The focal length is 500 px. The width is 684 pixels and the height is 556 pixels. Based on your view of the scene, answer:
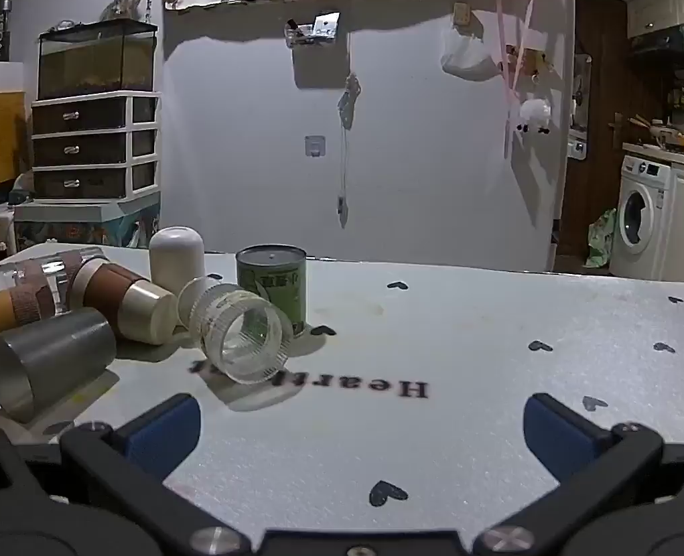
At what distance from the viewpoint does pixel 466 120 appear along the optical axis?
1.21 metres

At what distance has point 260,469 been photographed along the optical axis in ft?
1.04

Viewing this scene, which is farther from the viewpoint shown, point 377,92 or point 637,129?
point 637,129

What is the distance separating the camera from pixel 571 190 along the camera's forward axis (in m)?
3.12

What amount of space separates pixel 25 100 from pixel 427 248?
1.39 m

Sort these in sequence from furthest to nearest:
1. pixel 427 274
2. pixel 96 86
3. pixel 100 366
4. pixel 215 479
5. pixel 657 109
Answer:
pixel 657 109
pixel 96 86
pixel 427 274
pixel 100 366
pixel 215 479

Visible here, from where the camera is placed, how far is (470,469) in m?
0.32

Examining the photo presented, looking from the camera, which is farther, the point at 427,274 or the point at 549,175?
the point at 549,175

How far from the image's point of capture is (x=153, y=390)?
0.40 meters

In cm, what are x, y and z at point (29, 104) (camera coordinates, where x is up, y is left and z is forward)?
(56.8, 104.3, 134.7)

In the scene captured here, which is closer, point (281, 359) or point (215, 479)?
point (215, 479)

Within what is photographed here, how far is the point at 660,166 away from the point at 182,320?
273.5 centimetres

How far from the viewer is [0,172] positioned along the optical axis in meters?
1.28

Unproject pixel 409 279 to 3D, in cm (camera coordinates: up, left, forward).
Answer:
(-0.1, -9.3, 68.2)

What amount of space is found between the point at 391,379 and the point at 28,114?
1.56 m

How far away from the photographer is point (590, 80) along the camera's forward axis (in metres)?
2.88

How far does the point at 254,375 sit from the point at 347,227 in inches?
37.81

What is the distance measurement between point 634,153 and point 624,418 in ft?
9.68

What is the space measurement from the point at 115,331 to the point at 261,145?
37.19 inches

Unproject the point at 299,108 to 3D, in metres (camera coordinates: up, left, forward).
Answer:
(0.446, 0.116, 1.263)

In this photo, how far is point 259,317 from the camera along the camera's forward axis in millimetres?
413

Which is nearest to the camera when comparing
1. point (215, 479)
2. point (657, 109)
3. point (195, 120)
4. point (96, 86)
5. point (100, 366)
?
point (215, 479)

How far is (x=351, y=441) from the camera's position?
347mm
